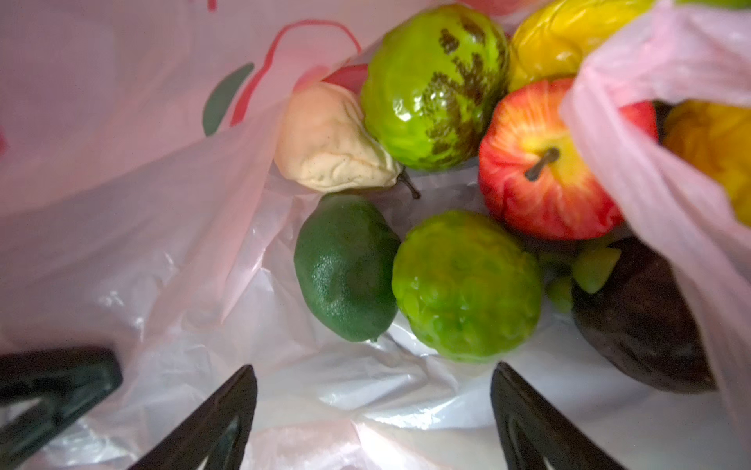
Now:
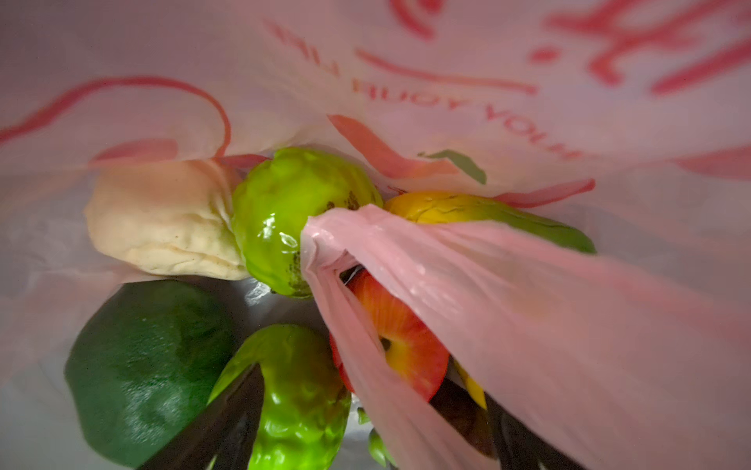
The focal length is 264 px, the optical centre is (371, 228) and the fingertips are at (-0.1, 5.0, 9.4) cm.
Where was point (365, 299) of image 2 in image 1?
[511, 112]
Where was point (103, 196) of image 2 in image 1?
[284, 124]
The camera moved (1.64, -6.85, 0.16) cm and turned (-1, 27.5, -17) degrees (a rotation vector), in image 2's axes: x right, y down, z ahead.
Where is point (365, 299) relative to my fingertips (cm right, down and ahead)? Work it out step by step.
In image 1: (511, 112)
Lens distortion: small
Without the rotation = (511, 112) rotated by (1, -27.5, 17) degrees = (399, 146)
Disparity in y = 146 - 299 = -153 px
Pixels from centre = 146 - 228 = -82 px
Depth = (focal length × move down - pixels from centre × move ahead) / disparity = (264 × (-6.85) - (-82) × 0.16) / (-153) = (-1808.4 - (-13.12)) / (-153) = -1795.28 / (-153) = 11.7 cm
Right of the camera ≈ -0.3 cm
Down from the camera ≈ 3.0 cm
From the fingertips = (right, down, depth) - fingertips = (-0.3, 3.0, 11.7) - (-0.1, 5.0, 9.4) = (-0.2, -2.0, 2.3) cm
Is that point where the fingertips would close? no
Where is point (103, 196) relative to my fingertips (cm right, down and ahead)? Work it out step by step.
In image 1: (284, 124)
Lens distortion: small
Without the rotation = (284, 124) rotated by (1, -27.5, 17) degrees = (156, 35)
Disparity in y = 35 - 196 = -161 px
Pixels from centre = 35 - 228 = -193 px
Depth = (focal length × move down - pixels from centre × move ahead) / disparity = (264 × (-6.85) - (-193) × 0.16) / (-161) = (-1808.4 - (-30.88)) / (-161) = -1777.52 / (-161) = 11.0 cm
Right of the camera = (x - centre x) × depth / focal length = (103 - 371) × 11.0 / 264 = -11.2 cm
Down from the camera = (y - centre y) × depth / focal length = (196 - 228) × 11.0 / 264 = -1.3 cm
From the fingertips = (right, down, depth) - fingertips = (-11.2, -1.3, 11.0) - (-0.1, 5.0, 9.4) = (-11.1, -6.3, 1.6) cm
Is that point where the fingertips would close? no
